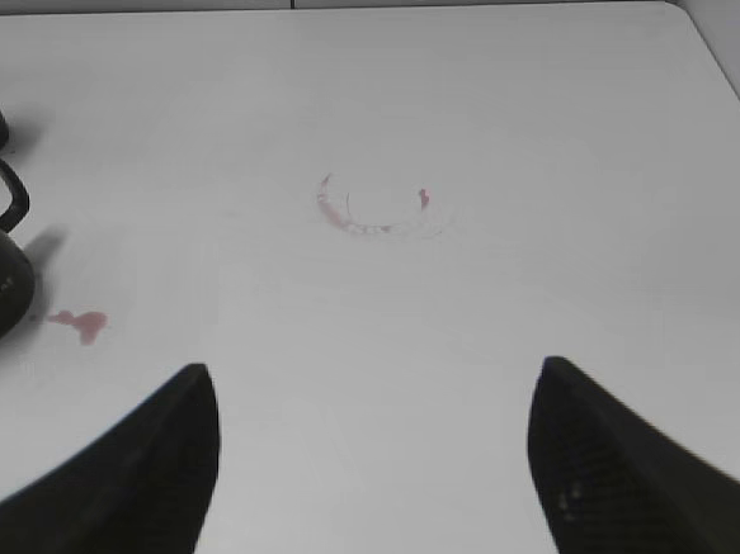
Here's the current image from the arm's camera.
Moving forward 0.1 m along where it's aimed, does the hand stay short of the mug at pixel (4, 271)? Yes
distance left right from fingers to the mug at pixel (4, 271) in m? Left 0.216 m
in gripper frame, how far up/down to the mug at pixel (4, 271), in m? Down 0.076 m
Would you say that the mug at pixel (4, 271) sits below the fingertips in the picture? No
